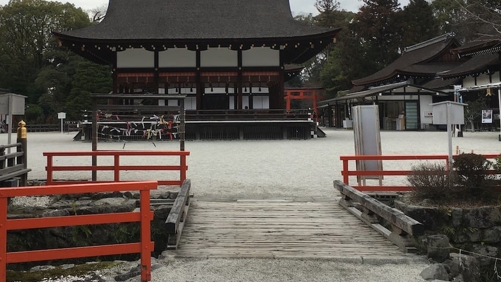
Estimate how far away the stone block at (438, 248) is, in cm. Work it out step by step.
Edge pixels: (438, 234), (438, 262)
Real size ~ 31.5 cm
Apparent size = 262 - 234 = 28 px
Focal length ~ 480 px
Distance = focal length * real size / apparent size = 480 * 31.5 / 28 = 540.0 cm
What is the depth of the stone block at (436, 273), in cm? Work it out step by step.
Edge pixels: (419, 274), (448, 274)
Real size ~ 29.1 cm
Apparent size = 448 - 419 = 29 px
Distance = focal length * real size / apparent size = 480 * 29.1 / 29 = 481.7 cm
